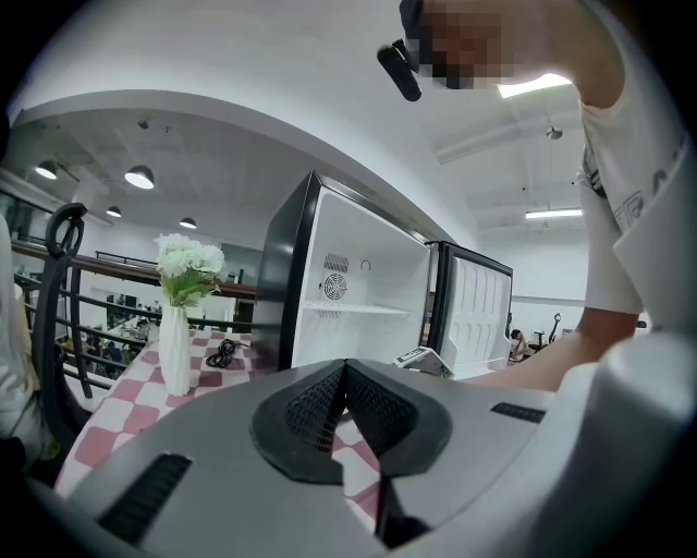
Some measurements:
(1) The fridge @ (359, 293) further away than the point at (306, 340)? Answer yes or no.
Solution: yes
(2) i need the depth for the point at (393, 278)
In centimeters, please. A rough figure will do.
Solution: The depth is 54 centimeters.
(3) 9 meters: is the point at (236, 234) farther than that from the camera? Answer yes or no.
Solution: no
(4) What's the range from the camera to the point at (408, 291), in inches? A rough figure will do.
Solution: Its depth is about 19 inches.
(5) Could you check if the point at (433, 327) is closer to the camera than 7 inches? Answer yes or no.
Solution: no
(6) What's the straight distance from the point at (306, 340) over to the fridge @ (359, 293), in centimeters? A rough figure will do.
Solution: Straight line: 24 centimeters.
